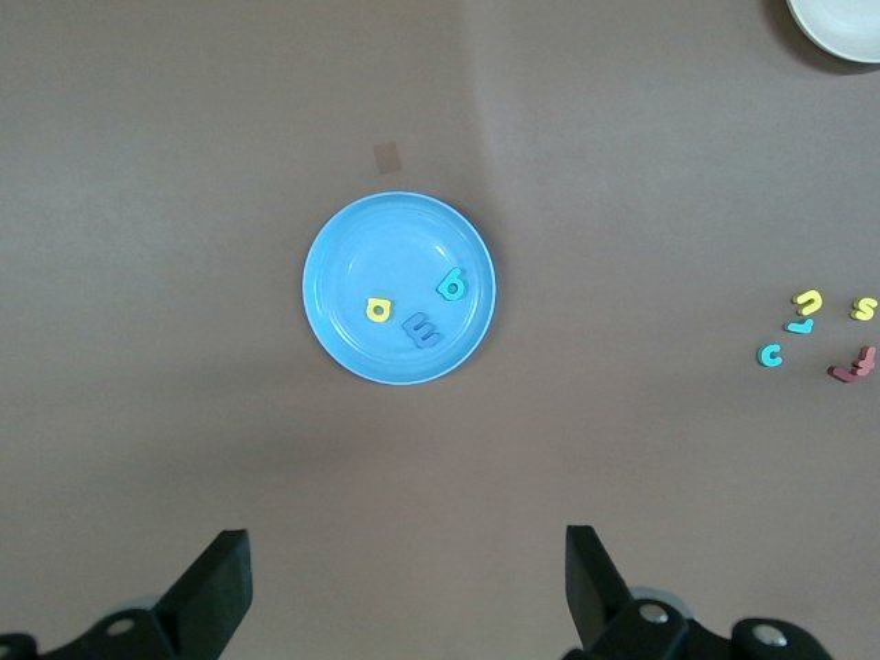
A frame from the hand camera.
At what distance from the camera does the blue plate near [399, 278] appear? 56.3 cm or so.
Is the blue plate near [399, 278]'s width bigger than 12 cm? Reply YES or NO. YES
